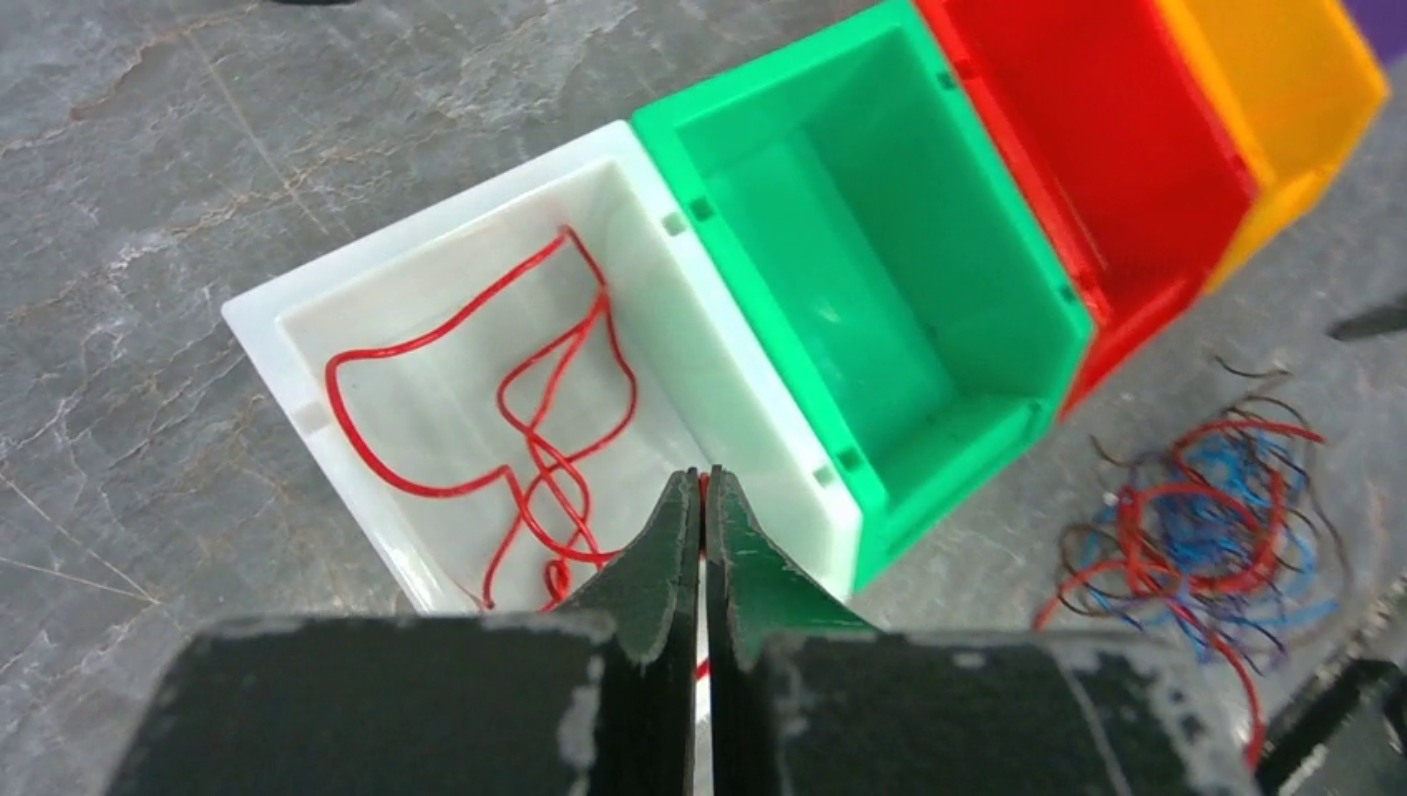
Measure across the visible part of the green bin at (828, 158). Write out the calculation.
True size ≈ 18.1 cm
Opposite edges: (779, 50), (986, 479)
Apparent size = sqrt((986 - 779)^2 + (479 - 50)^2) = 476 px
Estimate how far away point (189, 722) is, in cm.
3.1
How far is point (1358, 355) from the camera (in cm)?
43.9
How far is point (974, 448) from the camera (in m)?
0.281
